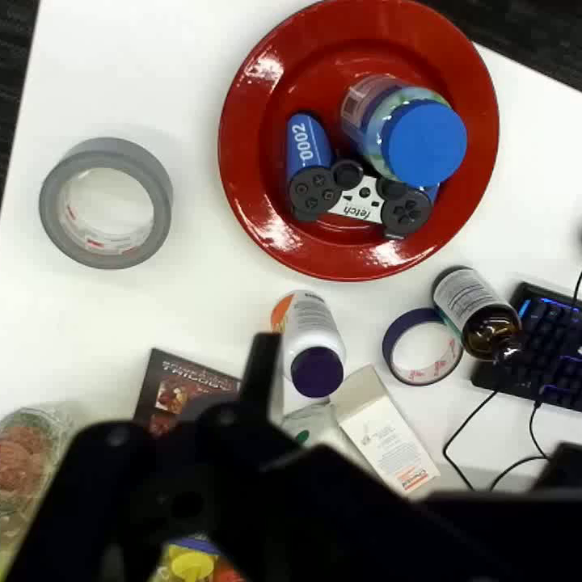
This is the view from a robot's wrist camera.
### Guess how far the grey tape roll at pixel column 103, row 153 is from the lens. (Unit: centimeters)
The grey tape roll at pixel column 103, row 153 has a depth from the camera of 47.0 cm.

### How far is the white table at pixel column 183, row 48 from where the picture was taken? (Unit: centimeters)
From the viewpoint of this photo, the white table at pixel column 183, row 48 is 48.5 cm away.

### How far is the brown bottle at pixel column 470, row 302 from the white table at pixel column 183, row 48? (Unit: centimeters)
The distance of the brown bottle at pixel column 470, row 302 from the white table at pixel column 183, row 48 is about 34.0 cm.

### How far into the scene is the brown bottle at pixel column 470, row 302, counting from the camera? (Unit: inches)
From the viewpoint of this photo, the brown bottle at pixel column 470, row 302 is 22.5 in away.

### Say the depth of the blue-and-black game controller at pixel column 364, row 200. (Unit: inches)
The depth of the blue-and-black game controller at pixel column 364, row 200 is 20.6 in.

